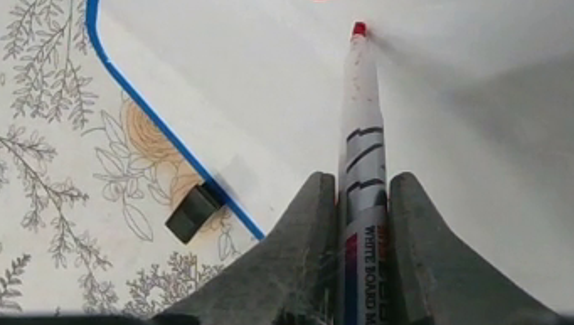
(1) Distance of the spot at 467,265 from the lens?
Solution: In this image, the depth of the spot at 467,265 is roughly 0.094 m.
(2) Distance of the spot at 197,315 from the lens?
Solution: In this image, the depth of the spot at 197,315 is roughly 0.078 m.
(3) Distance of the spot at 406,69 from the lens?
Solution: In this image, the depth of the spot at 406,69 is roughly 0.187 m.
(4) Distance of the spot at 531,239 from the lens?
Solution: In this image, the depth of the spot at 531,239 is roughly 0.192 m.
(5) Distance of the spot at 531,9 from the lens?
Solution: In this image, the depth of the spot at 531,9 is roughly 0.148 m.
